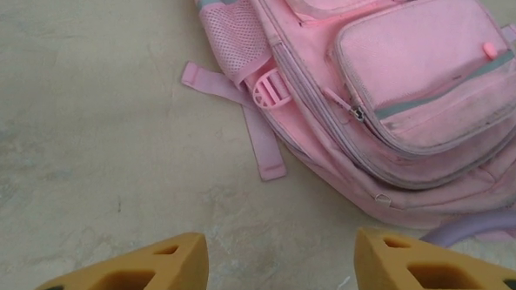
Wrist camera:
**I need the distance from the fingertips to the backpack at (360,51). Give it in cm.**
The backpack is 25.0 centimeters away.

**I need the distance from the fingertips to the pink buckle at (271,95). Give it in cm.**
The pink buckle at (271,95) is 23.2 centimeters away.

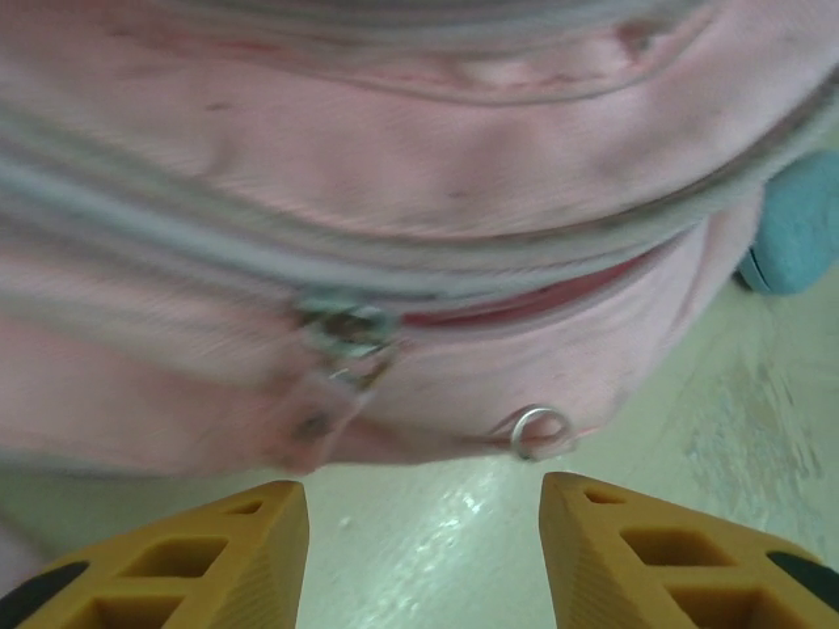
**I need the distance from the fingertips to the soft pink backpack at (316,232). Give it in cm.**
The soft pink backpack is 5.5 centimeters away.

